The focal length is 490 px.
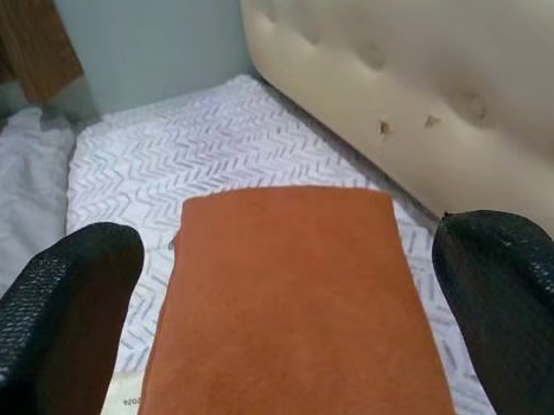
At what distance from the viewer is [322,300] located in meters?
0.378

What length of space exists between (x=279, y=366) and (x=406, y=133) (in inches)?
12.07

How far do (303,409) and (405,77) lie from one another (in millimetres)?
349

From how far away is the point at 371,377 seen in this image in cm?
31.9

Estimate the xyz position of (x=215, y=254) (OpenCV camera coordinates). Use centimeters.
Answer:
(-5.8, 4.4, 44.8)

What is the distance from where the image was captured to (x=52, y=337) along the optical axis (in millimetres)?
62

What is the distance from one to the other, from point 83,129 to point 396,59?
2.104 ft

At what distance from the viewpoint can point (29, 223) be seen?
24.96 inches

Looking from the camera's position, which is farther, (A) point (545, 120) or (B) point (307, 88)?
(B) point (307, 88)

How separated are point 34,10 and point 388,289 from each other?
719mm

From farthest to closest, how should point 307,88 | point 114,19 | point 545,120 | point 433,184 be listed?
1. point 114,19
2. point 307,88
3. point 433,184
4. point 545,120

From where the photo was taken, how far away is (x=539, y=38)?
333 mm

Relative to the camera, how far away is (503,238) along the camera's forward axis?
80 millimetres

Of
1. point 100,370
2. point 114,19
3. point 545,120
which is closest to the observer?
point 100,370

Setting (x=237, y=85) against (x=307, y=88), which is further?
(x=237, y=85)

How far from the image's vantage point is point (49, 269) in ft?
0.236

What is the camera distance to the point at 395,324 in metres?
0.339

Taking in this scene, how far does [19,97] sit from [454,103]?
2.596 feet

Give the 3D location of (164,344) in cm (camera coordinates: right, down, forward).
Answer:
(-8.6, 10.5, 36.6)

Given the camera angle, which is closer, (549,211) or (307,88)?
(549,211)

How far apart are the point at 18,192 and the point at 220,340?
1.650ft

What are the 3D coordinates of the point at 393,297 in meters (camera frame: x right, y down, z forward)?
(0.085, 0.065, 0.355)

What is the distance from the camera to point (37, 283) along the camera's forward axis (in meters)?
0.069
